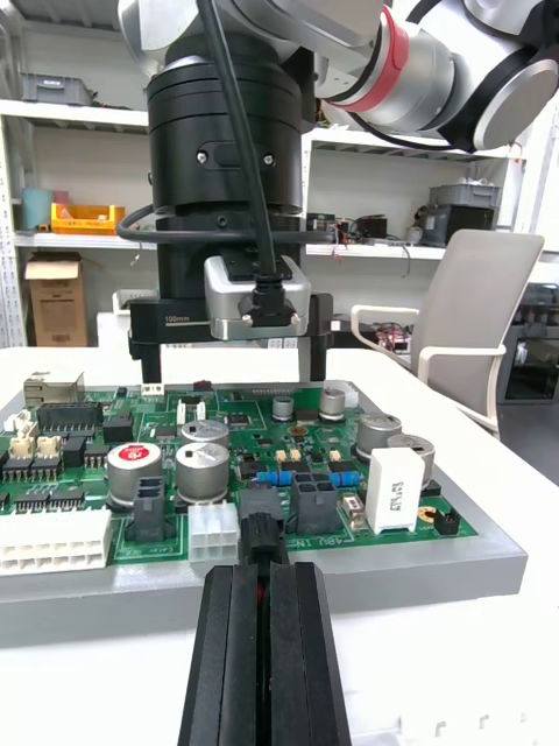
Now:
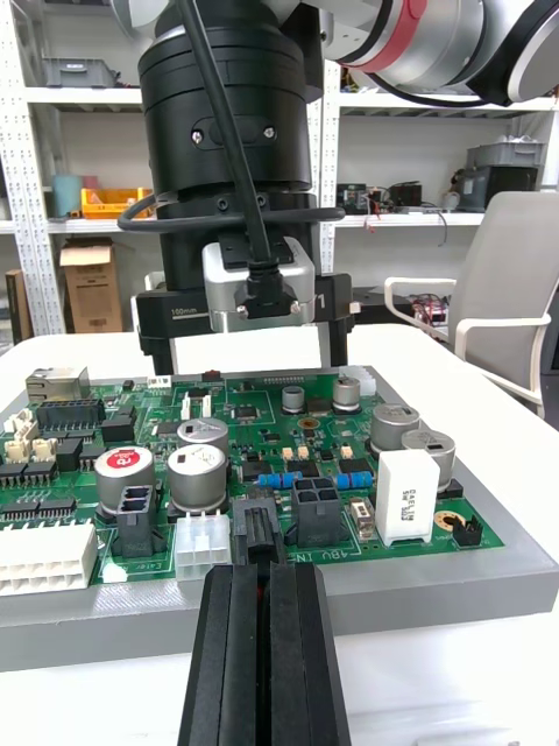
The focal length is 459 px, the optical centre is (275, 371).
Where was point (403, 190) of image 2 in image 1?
[370, 223]
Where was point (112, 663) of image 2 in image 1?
[126, 640]
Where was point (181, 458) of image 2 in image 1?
[188, 453]
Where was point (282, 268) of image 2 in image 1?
[284, 283]
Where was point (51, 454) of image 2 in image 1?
[56, 451]
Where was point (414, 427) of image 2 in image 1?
[397, 432]
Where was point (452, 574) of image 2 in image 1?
[435, 556]
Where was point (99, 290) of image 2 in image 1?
[64, 305]
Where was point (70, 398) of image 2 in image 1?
[68, 400]
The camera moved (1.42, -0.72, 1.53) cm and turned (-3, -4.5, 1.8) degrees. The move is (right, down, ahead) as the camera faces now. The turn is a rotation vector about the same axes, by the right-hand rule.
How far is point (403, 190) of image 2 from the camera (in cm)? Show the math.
Same point in image 1: (370, 223)
Lens distortion: small
With the camera's turn undone = (370, 223) rotated by (3, 4.5, -1.8) degrees = (405, 189)
Shift in x = 405 − 403 = 2 px, too small to triangulate
Depth ≈ 276.5 cm
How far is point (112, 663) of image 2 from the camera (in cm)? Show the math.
Same point in image 1: (126, 640)
Lens distortion: small
With the camera's turn undone = (126, 640) rotated by (3, 4.5, -1.8) degrees = (176, 607)
Shift in x = 176 − 112 = 64 px
Pixels from centre = 176 − 275 = -99 px
Depth = (focal length × move right − pixels from centre × move ahead) ÷ shift = (459 × 1.42 − (-99) × 1.53) ÷ 64 = (651.78 − (-151.47)) ÷ 64 = 803.25 ÷ 64 = 12.6 cm
